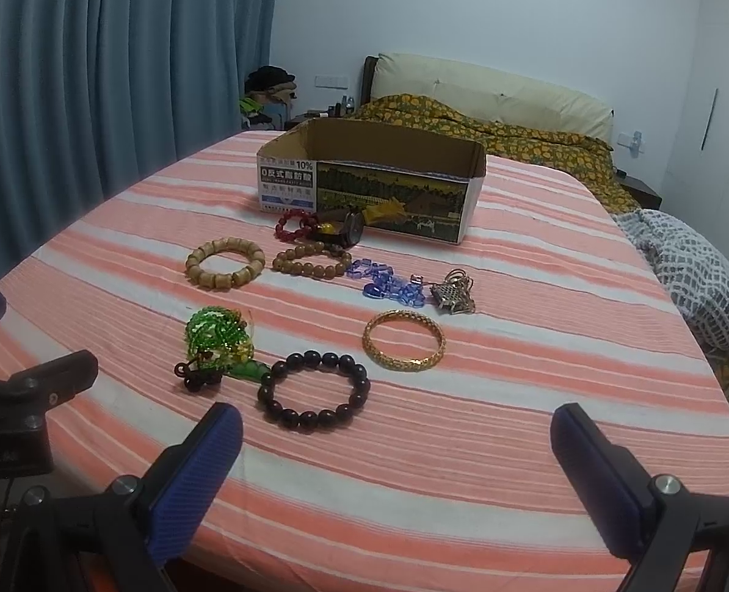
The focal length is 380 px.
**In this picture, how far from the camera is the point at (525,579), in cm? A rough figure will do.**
About 15 cm from the camera.

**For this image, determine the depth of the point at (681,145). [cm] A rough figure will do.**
184 cm or so.

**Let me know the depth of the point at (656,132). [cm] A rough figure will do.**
That's 196 cm.

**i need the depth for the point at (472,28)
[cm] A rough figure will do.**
I'd estimate 197 cm.

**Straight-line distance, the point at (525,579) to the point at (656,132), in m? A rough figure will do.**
Around 3.08 m.

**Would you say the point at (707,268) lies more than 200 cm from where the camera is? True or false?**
False.

